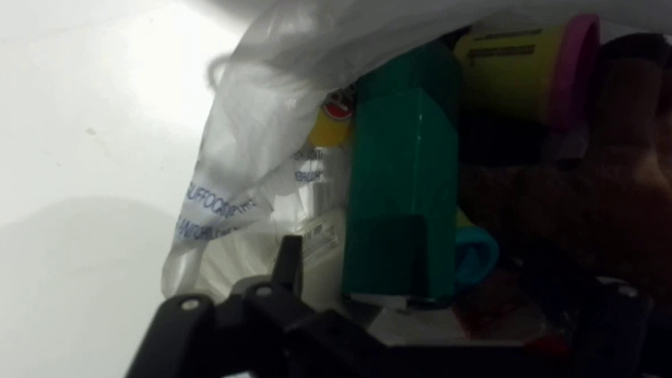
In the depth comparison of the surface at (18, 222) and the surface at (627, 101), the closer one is the surface at (627, 101).
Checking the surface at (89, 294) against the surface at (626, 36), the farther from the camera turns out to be the surface at (89, 294).
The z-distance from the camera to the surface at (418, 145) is 146 millimeters.
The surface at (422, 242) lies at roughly 140 millimeters from the camera.
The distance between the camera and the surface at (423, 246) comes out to 139 millimeters.
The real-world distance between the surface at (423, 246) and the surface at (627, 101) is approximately 120 millimeters.
